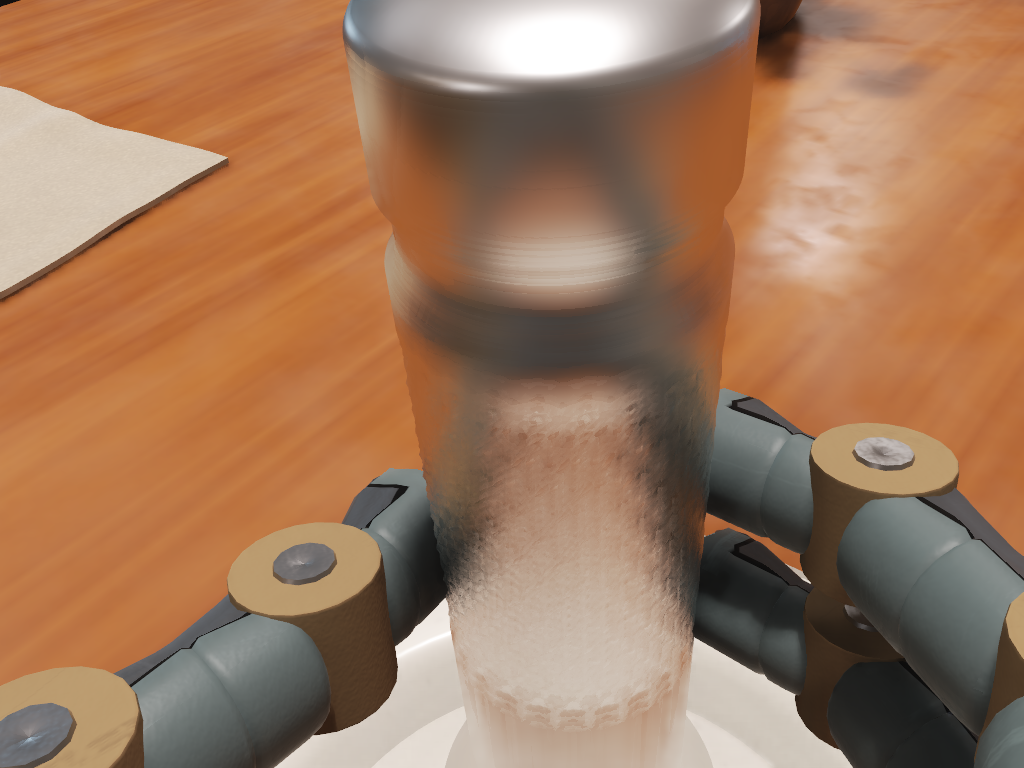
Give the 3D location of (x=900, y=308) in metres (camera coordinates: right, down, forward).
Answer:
(0.138, -0.027, 0.344)

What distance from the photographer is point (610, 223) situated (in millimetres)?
65

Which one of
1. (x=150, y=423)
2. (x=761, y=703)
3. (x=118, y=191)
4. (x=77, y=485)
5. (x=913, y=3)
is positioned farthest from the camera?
(x=913, y=3)

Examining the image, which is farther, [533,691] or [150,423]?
[150,423]

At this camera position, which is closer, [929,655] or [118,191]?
[929,655]

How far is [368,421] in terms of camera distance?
0.32 m

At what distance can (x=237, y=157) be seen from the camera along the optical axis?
0.47 m

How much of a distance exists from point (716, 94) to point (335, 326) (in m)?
0.30

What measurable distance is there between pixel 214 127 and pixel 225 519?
0.29 meters

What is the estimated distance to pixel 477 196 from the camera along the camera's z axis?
0.07 m

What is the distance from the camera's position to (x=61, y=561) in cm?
27.6

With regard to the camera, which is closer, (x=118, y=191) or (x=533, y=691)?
(x=533, y=691)

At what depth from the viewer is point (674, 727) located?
120 millimetres

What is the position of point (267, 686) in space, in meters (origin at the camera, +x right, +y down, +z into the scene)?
(-0.022, 0.027, 0.087)

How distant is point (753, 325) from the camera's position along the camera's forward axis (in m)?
0.34

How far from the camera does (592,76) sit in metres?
0.06

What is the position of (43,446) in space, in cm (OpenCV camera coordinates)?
(-15.2, 2.0, 31.5)

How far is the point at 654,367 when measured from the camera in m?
0.08

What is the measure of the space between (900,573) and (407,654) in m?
0.16

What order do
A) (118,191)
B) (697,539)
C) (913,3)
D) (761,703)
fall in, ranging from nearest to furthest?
(697,539) → (761,703) → (118,191) → (913,3)

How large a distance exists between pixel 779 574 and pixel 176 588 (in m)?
0.20

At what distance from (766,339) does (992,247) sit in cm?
10.8
